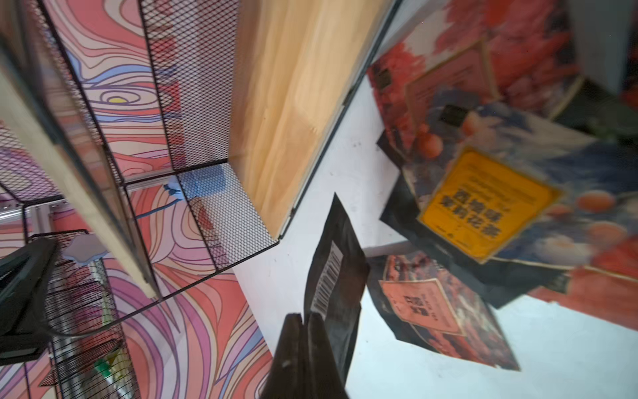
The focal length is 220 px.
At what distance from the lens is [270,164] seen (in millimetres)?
265

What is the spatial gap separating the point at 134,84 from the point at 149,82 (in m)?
0.03

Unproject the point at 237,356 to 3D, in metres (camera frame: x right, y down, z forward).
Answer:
(-0.193, 0.391, 0.599)

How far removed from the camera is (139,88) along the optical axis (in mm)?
523

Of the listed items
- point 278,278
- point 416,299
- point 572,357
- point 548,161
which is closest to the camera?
point 548,161

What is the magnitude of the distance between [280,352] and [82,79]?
2.165 feet

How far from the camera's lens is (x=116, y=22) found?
41.9 centimetres

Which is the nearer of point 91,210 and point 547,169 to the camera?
point 547,169

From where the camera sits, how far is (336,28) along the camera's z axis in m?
0.14

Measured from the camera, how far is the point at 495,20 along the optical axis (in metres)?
0.09

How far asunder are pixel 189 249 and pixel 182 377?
0.31 meters

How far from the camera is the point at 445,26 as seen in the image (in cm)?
10.2

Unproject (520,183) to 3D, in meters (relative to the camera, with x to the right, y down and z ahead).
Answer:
(0.088, -0.006, 0.093)

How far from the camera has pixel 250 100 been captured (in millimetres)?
260

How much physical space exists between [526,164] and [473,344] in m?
0.12

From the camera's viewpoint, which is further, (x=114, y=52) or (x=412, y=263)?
(x=114, y=52)

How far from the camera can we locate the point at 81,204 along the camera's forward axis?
0.11 metres

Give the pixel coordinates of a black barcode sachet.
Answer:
[334, 277]
